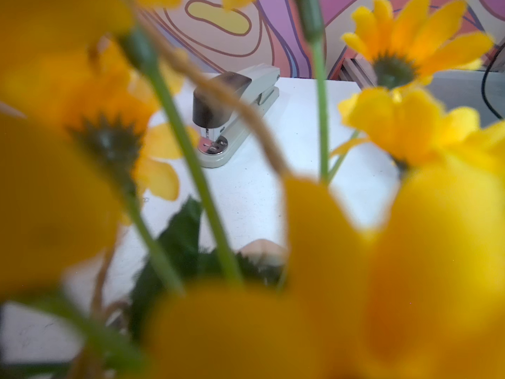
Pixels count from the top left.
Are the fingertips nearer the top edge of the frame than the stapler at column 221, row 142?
No.
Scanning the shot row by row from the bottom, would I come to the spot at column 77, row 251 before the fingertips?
No.
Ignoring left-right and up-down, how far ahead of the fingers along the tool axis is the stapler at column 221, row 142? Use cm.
15.1 cm along the approach axis.
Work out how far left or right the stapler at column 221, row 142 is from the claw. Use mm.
Maybe 31 mm left.
